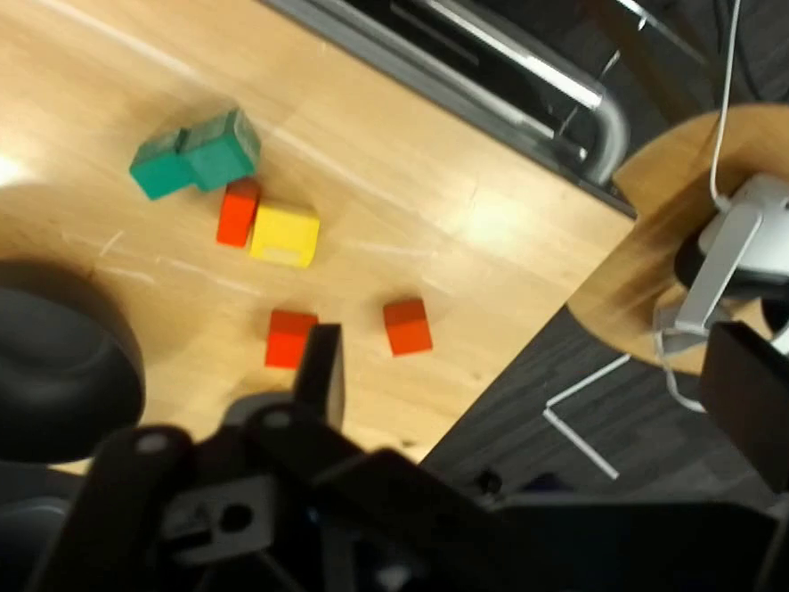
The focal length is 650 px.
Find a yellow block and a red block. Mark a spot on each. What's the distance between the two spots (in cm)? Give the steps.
Yellow block: at (284, 239), depth ≈ 42.5 cm
Red block: at (292, 324), depth ≈ 50.0 cm
Difference in the image plane ≈ 5.6 cm
Depth difference = 50.0 − 42.5 = 7.5 cm
Total distance = √(difference in the image plane² + depth difference²) = √(5.6² + 7.5²) = 9.4 cm
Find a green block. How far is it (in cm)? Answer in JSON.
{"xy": [221, 148], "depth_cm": 37.2}
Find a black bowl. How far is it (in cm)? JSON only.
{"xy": [3, 366], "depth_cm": 49.7}
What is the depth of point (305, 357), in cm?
13.8
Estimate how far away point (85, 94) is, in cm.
38.8
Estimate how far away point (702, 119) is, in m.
0.553
